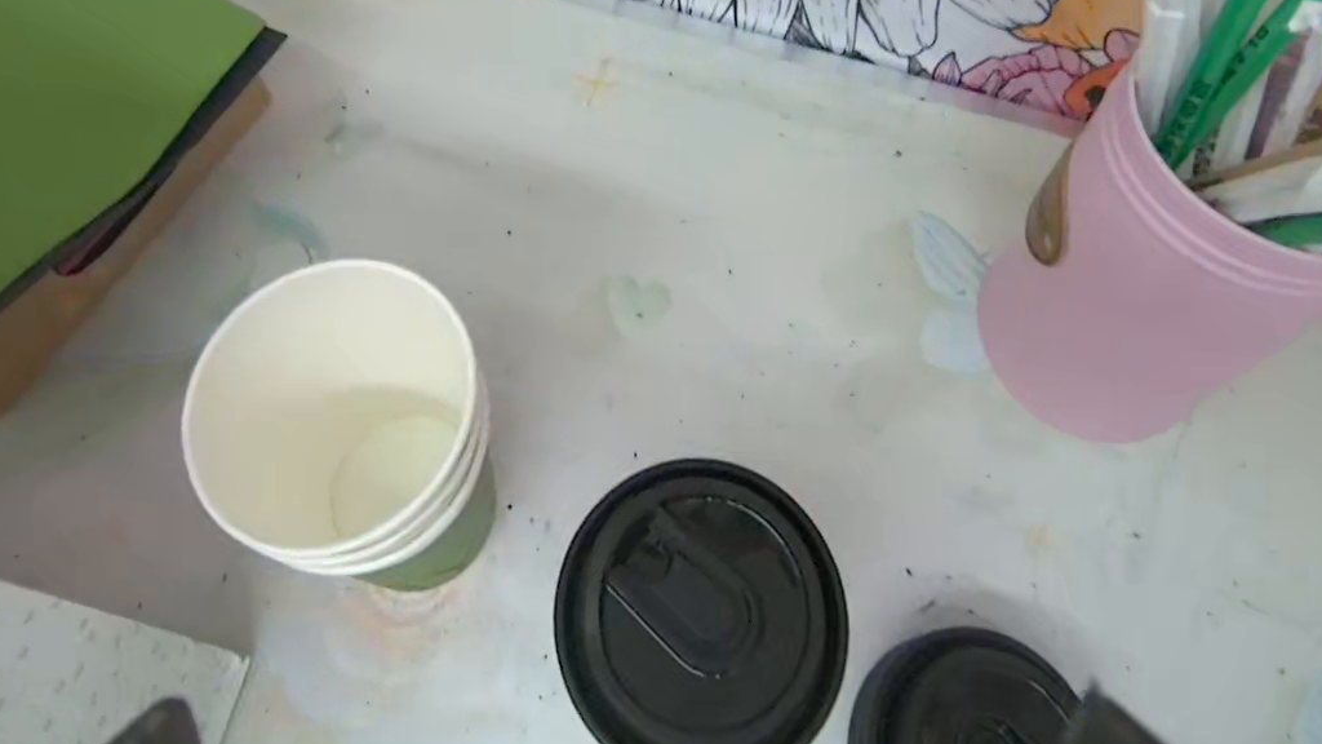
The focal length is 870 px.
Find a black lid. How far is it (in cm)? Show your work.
Pixel: (700, 588)
Edge pixels: (570, 691), (832, 560)
Span in pixels = √((832 - 570)² + (691 - 560)²) = 293 px
Physical span ≈ 8.6 cm
Depth = focal length · physical span / span in pixels = 870 · 8.6 / 293 = 25.5 cm
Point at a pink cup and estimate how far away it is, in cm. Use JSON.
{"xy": [1174, 297], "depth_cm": 30.9}
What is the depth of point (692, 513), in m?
0.264
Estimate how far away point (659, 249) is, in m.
0.451
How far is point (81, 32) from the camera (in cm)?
44.3
